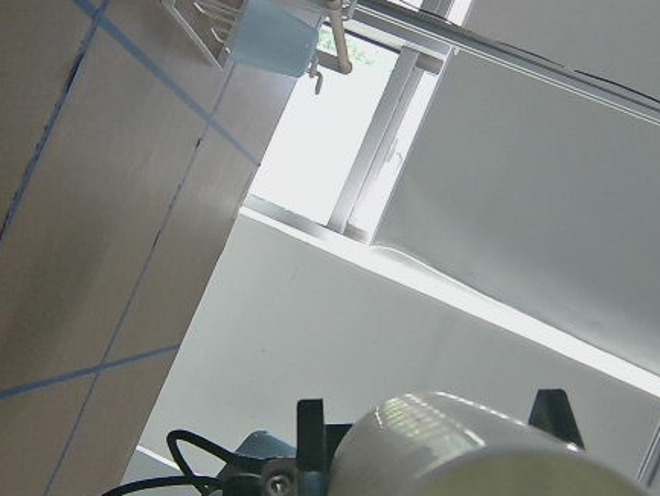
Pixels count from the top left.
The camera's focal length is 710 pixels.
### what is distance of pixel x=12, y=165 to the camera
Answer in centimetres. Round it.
61cm

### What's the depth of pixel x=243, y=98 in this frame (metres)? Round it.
1.15m

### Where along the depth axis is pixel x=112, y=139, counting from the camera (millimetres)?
768mm

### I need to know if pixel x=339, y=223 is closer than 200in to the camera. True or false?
true

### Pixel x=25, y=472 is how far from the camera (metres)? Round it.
0.92m

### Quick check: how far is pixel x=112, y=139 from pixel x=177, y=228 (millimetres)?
343mm

